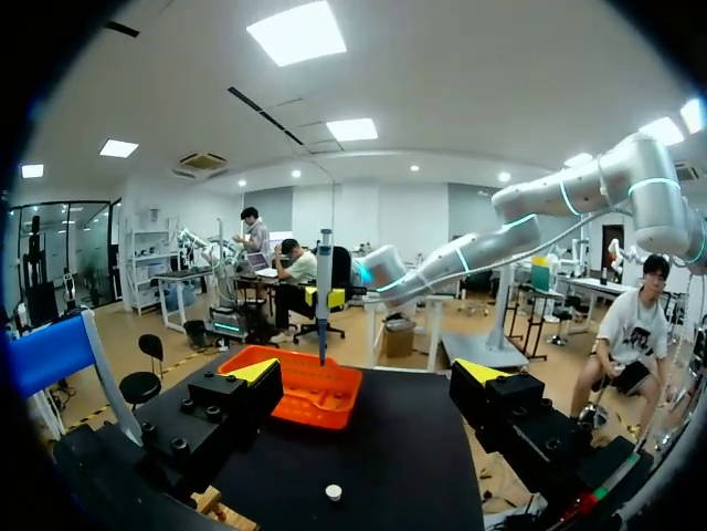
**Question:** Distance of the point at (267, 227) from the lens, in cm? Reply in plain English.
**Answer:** The point at (267, 227) lies at roughly 565.6 cm from the camera.

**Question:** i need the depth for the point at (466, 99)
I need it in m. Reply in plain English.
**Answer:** The point at (466, 99) lies at roughly 1.729 m from the camera.

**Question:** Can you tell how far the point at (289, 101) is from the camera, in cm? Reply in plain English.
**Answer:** Looking through the camera, the point at (289, 101) is about 188.6 cm away.

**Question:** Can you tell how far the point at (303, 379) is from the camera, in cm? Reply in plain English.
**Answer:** The point at (303, 379) has a depth from the camera of 51.5 cm.

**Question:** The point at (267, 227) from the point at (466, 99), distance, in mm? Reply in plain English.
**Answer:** Straight-line distance, the point at (267, 227) to the point at (466, 99): 5328 mm.

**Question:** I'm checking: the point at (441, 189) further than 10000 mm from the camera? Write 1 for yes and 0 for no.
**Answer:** 0

